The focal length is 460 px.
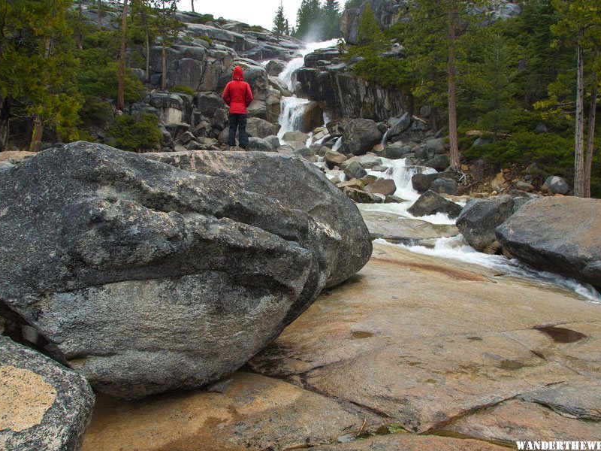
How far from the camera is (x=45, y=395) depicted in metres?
2.14

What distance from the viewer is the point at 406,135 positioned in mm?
30847

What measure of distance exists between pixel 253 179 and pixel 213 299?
1987 mm

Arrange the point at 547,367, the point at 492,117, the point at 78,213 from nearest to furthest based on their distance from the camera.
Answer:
the point at 78,213, the point at 547,367, the point at 492,117

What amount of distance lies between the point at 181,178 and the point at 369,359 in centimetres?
191

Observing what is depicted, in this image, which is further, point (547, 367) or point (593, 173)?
point (593, 173)

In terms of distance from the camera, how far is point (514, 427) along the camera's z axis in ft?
8.56

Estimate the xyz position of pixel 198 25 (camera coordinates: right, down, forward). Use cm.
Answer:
(-1209, -2375, 5558)

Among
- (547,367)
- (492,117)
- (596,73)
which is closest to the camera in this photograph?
(547,367)

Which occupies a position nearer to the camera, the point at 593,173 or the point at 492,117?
the point at 593,173

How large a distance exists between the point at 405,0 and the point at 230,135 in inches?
1992

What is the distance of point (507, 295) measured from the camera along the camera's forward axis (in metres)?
5.79

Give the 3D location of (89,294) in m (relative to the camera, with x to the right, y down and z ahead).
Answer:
(-1.17, 0.38, 2.63)

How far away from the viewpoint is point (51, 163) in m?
2.78

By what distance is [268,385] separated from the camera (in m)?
3.24

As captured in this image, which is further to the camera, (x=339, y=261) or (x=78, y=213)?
(x=339, y=261)

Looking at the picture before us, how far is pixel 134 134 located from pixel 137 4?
18.0 m

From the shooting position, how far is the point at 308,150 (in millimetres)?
29640

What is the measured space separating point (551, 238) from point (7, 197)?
8770 mm

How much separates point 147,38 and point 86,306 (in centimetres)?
3981

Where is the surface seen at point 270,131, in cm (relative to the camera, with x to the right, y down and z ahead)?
(-226, -715, 3553)

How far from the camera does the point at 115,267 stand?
261 centimetres

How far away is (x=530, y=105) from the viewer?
2844 cm
